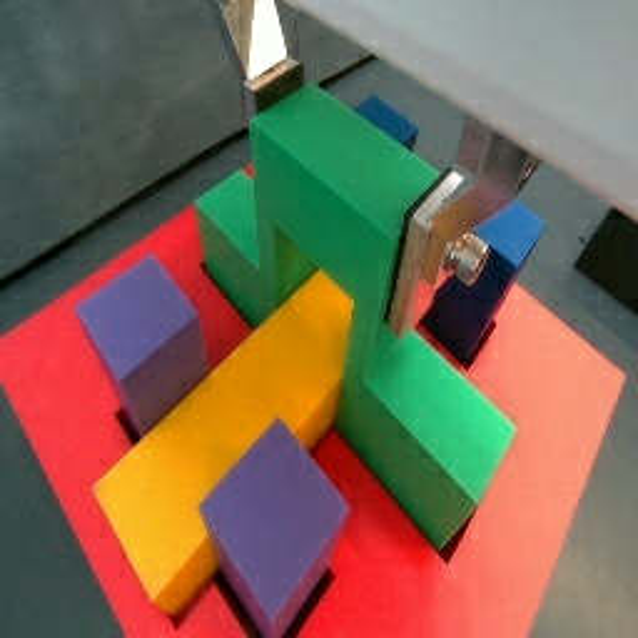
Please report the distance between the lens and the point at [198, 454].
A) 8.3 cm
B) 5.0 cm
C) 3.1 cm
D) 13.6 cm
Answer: D) 13.6 cm
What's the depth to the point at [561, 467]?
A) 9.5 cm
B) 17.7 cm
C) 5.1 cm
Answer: B) 17.7 cm
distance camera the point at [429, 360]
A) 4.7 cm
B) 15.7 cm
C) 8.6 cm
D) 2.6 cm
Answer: B) 15.7 cm
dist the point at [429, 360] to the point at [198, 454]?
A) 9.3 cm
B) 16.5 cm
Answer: A) 9.3 cm
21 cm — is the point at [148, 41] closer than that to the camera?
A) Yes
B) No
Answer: B) No
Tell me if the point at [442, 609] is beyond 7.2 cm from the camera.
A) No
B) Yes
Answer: B) Yes
